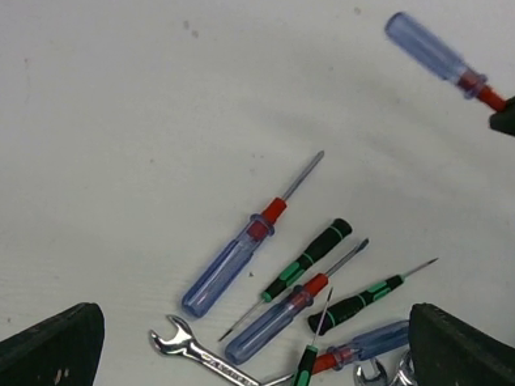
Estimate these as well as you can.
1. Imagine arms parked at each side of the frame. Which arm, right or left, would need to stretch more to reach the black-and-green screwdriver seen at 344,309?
left
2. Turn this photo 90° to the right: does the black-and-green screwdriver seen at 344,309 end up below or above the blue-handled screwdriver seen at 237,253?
below
